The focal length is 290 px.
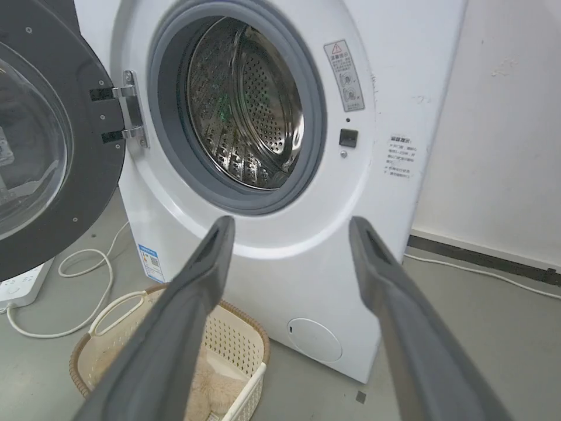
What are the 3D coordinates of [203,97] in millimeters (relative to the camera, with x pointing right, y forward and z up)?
(-156, 579, 231)

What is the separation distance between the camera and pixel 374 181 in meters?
0.351

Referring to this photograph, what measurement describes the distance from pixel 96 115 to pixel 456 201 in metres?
0.887

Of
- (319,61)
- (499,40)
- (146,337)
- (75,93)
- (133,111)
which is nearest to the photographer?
(146,337)

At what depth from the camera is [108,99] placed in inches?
19.45

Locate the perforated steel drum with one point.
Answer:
(245, 104)

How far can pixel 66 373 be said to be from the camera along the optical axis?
22.84 inches

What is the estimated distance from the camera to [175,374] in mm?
62

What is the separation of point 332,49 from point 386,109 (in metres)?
0.096

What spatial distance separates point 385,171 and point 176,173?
1.306 ft

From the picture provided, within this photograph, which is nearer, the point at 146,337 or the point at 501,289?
the point at 146,337

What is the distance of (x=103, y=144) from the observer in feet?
1.657

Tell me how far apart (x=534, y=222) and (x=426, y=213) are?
0.265 meters

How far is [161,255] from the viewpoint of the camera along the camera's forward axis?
689 mm

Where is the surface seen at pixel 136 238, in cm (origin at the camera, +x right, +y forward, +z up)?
(-35.8, 71.3, -6.9)

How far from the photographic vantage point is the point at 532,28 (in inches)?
22.77

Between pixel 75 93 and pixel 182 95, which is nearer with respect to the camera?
pixel 75 93

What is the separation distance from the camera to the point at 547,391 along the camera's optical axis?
53.5 cm
